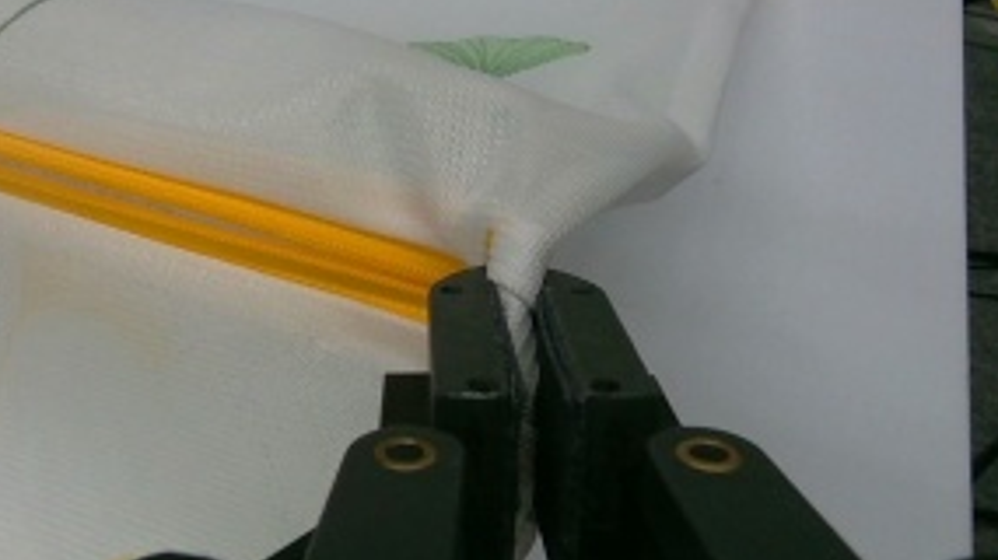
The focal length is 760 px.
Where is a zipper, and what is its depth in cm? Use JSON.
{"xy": [379, 271], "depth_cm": 14.5}
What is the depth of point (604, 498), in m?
0.077
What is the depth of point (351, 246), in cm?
14.6
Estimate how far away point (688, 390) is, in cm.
16.6
